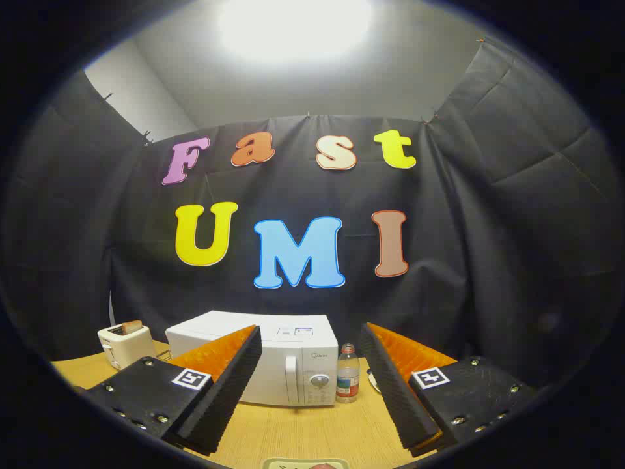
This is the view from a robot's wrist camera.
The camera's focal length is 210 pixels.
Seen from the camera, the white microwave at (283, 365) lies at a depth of 35 centimetres.
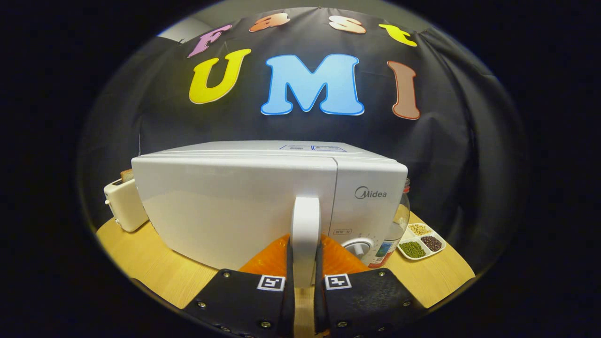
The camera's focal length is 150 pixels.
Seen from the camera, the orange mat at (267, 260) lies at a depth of 9 centimetres.
